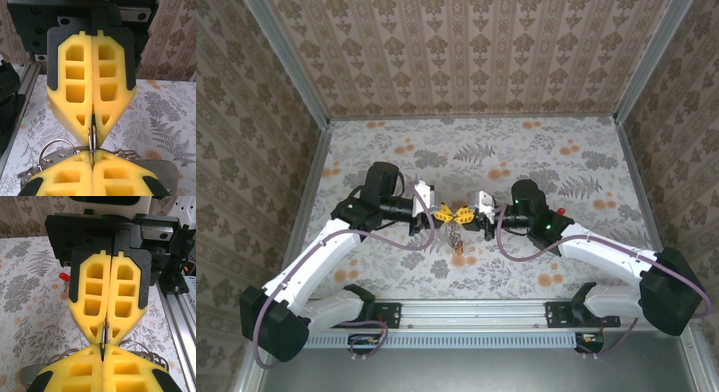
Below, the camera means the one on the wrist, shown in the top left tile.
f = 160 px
1. I want to know how far the spot at <117, 107> is from the camera. Report lengths in m.
0.095
2. The spot at <94, 54> and the spot at <151, 115>: how much farther off is the second one, in m?
0.391
3. Estimate the distance from the camera to the spot at <142, 35>. Report lengths in m.
0.133
